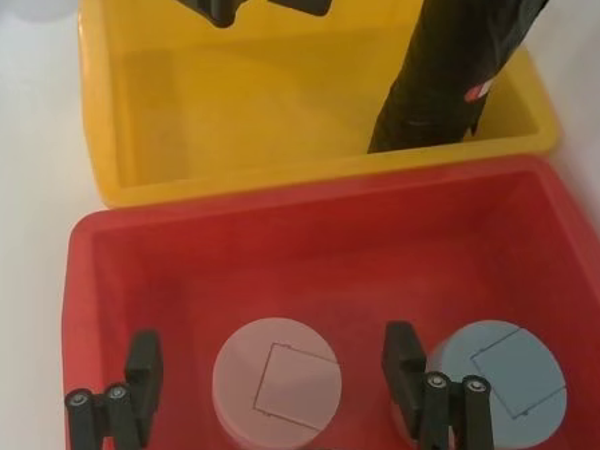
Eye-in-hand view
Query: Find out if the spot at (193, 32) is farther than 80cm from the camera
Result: nope
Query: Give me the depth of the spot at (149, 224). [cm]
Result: ~23.6cm
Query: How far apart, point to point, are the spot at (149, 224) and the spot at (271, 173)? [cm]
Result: ~6.3cm
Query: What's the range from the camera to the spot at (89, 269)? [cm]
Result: ~22.0cm
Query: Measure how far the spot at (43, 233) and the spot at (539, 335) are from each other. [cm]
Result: ~28.3cm
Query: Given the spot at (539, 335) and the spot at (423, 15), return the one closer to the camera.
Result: the spot at (423, 15)
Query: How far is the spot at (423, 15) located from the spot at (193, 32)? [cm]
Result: ~18.5cm
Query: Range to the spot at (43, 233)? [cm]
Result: ~30.1cm
